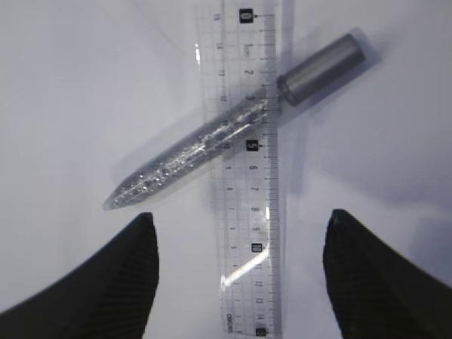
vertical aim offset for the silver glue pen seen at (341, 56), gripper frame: Up: 4.5 cm.
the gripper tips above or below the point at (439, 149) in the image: Below.
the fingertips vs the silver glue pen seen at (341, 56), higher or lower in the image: Lower.
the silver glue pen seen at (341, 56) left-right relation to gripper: Right.
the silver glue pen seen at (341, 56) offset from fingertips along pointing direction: 3.9 cm.
